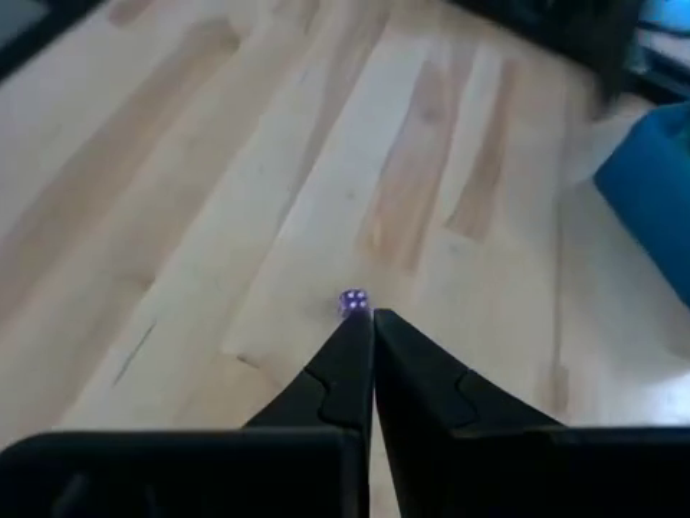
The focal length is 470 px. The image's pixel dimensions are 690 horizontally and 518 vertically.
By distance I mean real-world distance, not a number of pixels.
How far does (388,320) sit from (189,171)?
0.219m

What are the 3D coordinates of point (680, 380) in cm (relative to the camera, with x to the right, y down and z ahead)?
(22.4, 8.1, 31.5)

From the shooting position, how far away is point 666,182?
0.343 m

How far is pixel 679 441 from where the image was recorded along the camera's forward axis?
0.036 meters

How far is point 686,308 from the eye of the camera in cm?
35.3

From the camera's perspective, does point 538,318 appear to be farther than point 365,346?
Yes

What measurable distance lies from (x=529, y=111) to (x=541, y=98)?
0.029 m

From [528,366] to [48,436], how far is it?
0.943 ft

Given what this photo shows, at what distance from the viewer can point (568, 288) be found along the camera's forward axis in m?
0.327

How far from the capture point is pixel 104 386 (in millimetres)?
210

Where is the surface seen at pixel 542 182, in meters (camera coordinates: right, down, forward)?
(0.158, -0.061, 0.377)

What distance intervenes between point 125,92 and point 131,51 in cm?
4.0

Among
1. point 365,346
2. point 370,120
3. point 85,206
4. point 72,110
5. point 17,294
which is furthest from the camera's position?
point 370,120

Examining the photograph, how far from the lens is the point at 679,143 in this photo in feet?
1.290

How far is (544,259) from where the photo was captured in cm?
33.3

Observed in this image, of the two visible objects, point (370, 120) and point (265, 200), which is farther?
point (370, 120)

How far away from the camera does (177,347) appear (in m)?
0.228
